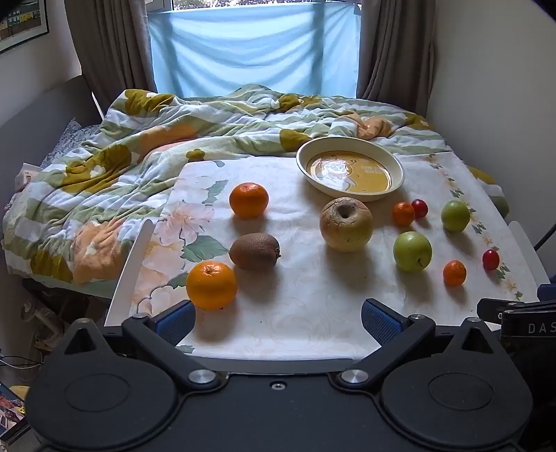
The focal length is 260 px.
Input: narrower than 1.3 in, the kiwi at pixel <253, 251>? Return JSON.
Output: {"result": false}
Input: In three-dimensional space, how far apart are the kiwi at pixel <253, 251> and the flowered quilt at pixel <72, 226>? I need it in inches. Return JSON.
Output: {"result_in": 28.9}
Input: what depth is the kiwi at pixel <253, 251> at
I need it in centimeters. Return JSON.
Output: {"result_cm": 30.1}
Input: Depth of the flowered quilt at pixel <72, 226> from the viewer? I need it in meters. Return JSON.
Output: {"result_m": 0.649}
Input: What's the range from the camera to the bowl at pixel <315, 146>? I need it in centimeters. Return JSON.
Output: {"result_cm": 48.7}
